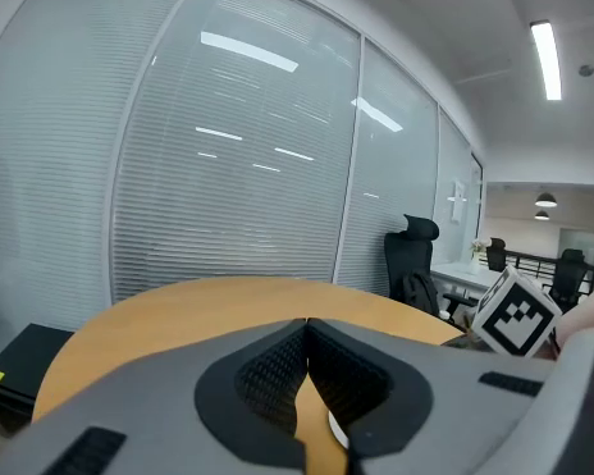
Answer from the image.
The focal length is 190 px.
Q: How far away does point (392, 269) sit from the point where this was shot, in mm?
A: I'd estimate 1135 millimeters.
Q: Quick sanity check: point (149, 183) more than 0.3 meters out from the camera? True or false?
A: True
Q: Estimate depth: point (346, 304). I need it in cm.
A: Depth: 66 centimeters.
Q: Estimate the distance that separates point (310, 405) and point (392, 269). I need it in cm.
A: Roughly 107 centimeters in a straight line.
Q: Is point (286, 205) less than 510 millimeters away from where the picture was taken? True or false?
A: False
